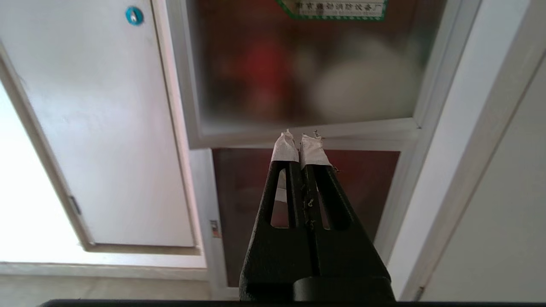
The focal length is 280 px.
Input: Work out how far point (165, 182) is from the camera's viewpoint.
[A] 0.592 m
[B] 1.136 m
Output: B
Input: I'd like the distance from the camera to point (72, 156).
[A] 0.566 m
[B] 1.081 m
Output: B
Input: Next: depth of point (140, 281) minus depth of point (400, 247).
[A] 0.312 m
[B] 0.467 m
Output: B
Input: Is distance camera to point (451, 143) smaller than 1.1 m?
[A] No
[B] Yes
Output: B
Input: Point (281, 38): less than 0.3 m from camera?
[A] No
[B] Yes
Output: A
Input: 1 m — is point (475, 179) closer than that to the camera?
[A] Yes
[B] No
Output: A
